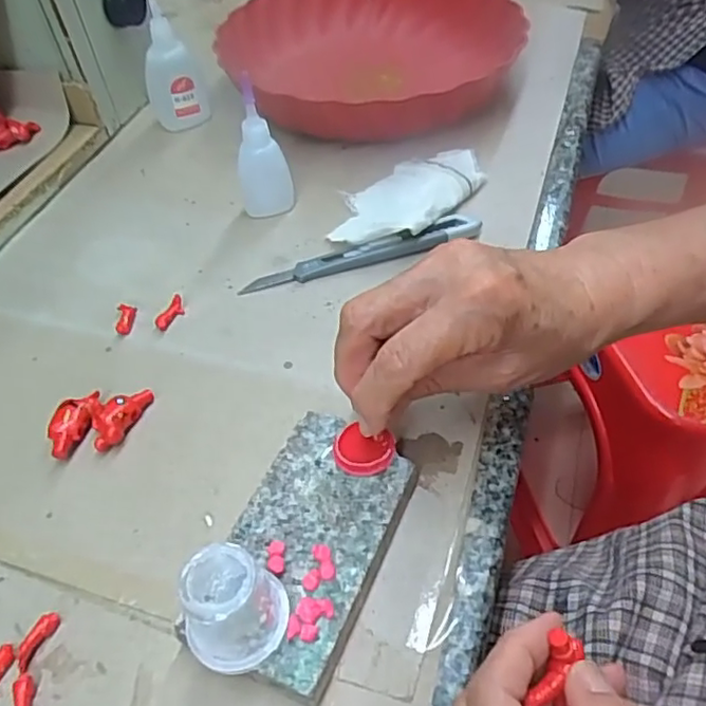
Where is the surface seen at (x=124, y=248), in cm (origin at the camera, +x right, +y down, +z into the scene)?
(-15.3, -7.0, 43.4)

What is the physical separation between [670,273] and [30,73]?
18.49 inches

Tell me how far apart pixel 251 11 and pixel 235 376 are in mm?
384

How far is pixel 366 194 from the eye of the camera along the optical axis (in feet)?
1.468

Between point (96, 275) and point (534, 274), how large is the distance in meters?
0.285

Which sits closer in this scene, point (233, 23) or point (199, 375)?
point (199, 375)

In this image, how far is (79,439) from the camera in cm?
32.2

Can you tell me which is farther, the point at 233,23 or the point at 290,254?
the point at 233,23

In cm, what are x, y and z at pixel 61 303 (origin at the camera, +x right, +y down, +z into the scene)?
(-17.9, -3.0, 40.0)

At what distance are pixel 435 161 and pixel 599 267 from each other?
0.200 m

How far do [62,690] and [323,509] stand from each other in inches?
4.79

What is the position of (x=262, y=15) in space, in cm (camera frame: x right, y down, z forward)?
(-8.0, -29.9, 57.1)

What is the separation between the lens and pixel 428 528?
0.937 feet

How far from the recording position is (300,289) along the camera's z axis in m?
0.393

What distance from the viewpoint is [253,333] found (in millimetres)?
370

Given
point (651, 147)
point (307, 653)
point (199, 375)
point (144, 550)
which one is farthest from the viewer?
point (651, 147)

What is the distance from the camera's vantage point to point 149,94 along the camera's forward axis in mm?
526

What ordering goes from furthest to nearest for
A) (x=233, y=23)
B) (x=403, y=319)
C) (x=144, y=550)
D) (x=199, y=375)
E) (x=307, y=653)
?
(x=233, y=23), (x=199, y=375), (x=144, y=550), (x=403, y=319), (x=307, y=653)

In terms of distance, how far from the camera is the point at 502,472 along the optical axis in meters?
0.301

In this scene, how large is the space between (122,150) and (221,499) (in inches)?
12.93

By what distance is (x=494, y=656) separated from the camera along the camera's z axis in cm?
21.4

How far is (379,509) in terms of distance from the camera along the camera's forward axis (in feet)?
0.892

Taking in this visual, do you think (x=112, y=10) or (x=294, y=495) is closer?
(x=294, y=495)
